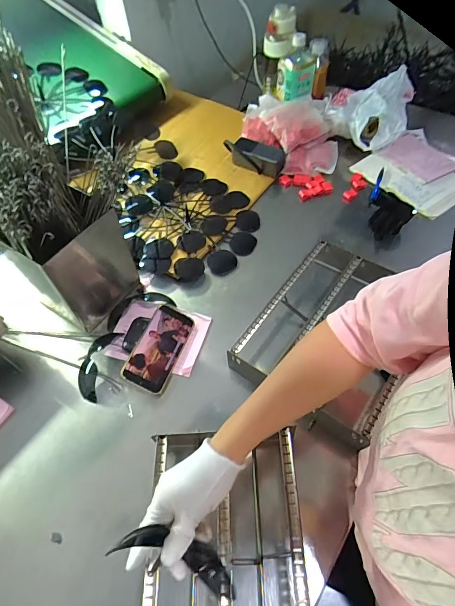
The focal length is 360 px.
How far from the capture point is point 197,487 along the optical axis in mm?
375

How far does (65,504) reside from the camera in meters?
0.524

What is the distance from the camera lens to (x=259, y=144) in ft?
3.010

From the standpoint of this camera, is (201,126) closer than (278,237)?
No

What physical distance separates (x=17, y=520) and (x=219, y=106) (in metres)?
1.065

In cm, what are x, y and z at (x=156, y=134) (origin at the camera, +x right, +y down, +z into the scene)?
(-19.0, -45.1, 97.0)

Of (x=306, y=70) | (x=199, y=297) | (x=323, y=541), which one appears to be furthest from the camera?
(x=306, y=70)

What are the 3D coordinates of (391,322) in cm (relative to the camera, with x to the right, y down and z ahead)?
(16.9, 2.0, 37.5)

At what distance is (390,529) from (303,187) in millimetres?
759

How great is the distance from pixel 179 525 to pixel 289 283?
0.428 metres

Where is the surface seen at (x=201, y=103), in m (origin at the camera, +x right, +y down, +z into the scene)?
(-0.074, -0.582, 1.058)

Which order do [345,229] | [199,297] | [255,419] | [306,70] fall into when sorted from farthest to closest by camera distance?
[306,70], [345,229], [199,297], [255,419]

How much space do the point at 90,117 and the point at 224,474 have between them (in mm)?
932

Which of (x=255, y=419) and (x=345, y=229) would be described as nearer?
(x=255, y=419)

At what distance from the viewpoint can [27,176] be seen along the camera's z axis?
1.435ft

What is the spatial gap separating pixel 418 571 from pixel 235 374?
0.387 metres

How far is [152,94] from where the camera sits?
102.9 cm

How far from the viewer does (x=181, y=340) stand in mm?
664

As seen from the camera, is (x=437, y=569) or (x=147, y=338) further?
(x=147, y=338)

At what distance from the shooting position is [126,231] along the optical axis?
81.9cm

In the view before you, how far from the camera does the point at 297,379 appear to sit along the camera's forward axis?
421 mm

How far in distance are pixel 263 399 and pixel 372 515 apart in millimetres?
157

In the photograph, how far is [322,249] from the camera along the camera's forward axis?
2.381 feet
